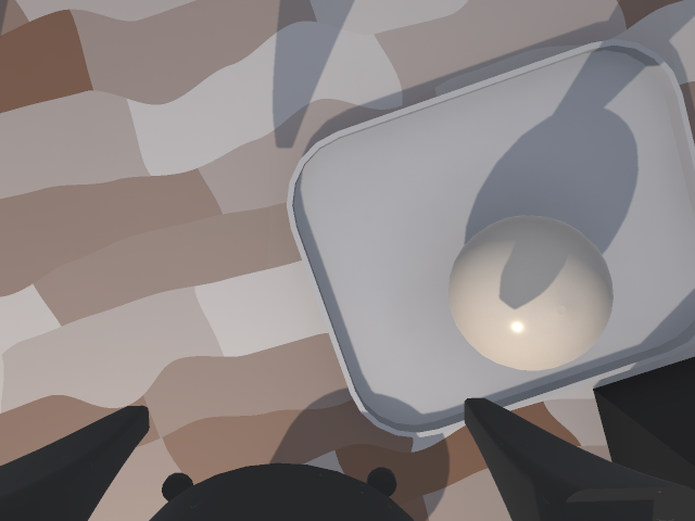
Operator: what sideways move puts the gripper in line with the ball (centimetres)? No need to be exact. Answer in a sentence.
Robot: The left/right gap between the gripper fingers and the ball measures 8 cm to the right.
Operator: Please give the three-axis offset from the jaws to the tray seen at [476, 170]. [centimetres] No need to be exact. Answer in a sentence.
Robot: To land the fingertips on the tray, translate the gripper 8 cm to the right, 8 cm up and 9 cm forward.
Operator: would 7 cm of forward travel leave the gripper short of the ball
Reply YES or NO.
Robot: NO.
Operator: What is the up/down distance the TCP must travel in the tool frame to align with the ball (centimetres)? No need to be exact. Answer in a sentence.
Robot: The gripper-frame vertical offset from the gripper line to the ball comes out to 3 cm up.
